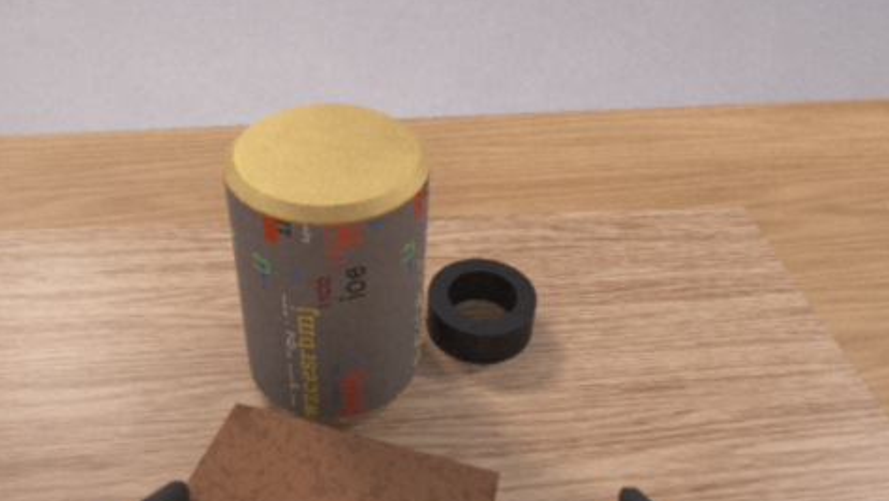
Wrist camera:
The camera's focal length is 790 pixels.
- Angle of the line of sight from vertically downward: 49°
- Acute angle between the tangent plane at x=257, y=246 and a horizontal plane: 90°
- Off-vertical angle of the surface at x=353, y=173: 90°
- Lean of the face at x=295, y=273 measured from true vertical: 0°
